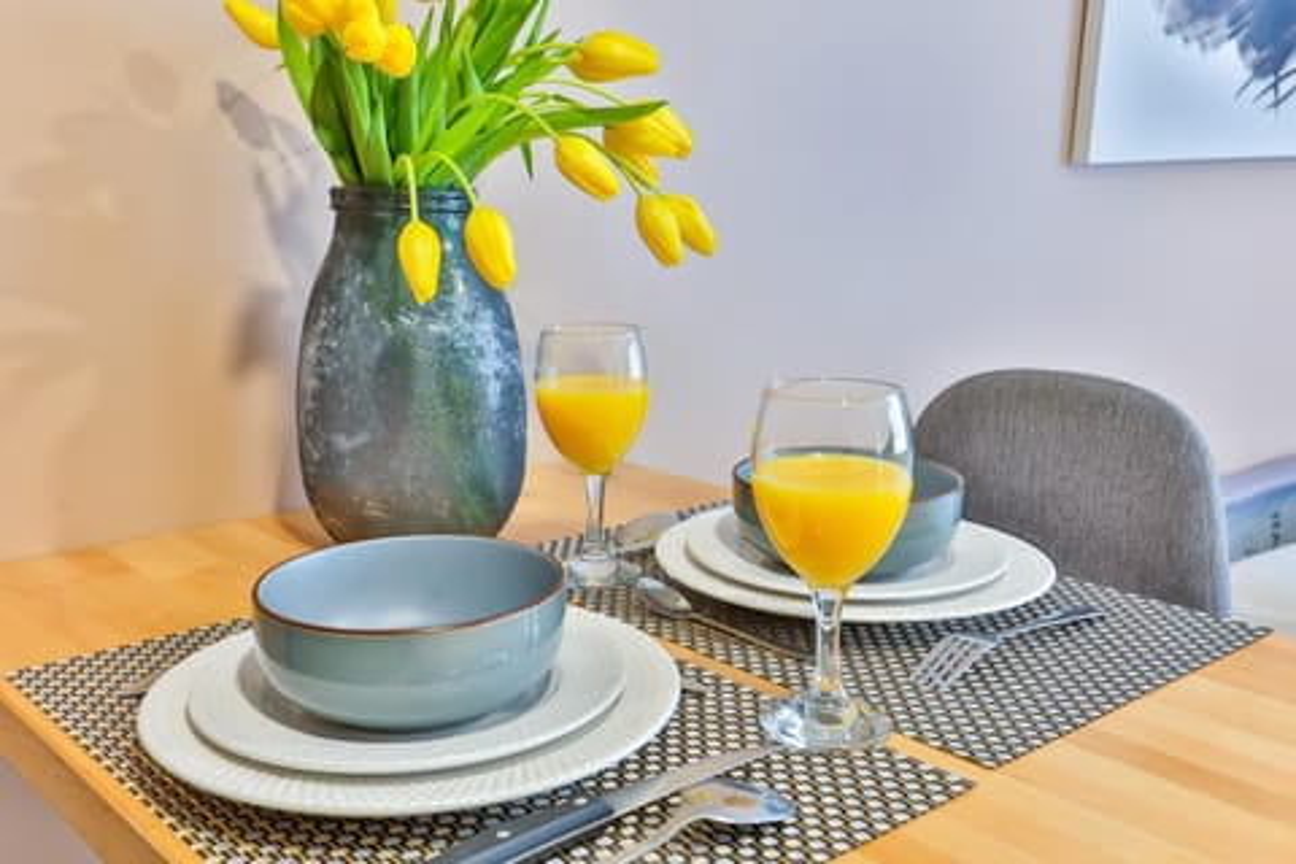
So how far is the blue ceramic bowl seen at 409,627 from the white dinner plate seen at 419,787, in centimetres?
12.7 cm
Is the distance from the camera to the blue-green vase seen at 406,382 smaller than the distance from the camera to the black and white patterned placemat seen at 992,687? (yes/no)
No
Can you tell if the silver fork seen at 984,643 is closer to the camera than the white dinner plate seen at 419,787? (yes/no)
No
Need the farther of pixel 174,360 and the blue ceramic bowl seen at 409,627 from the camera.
Pixel 174,360
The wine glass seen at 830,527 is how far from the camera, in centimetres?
104.9 cm
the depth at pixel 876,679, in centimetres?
114.2 cm
